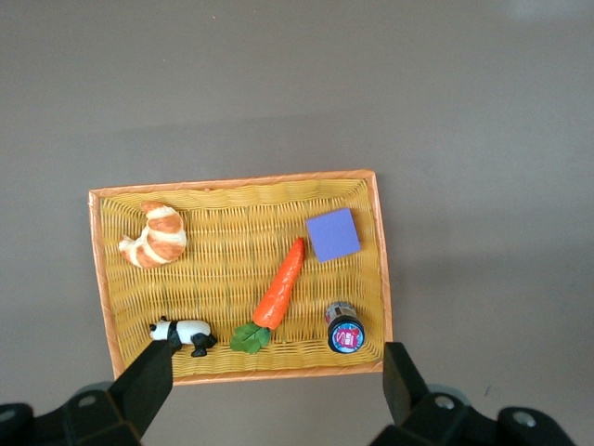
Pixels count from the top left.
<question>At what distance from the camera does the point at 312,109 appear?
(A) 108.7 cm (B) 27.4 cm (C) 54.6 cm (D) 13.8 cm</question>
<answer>C</answer>
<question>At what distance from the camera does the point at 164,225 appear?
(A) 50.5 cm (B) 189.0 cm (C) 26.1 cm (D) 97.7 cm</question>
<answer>A</answer>
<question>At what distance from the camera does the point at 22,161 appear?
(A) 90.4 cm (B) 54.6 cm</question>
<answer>B</answer>
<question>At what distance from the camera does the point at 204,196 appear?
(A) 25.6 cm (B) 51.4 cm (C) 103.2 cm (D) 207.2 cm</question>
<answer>B</answer>
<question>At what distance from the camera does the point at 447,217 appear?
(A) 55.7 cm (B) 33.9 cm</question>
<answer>A</answer>
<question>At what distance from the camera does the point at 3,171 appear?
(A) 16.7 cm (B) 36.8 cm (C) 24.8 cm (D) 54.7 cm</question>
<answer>D</answer>
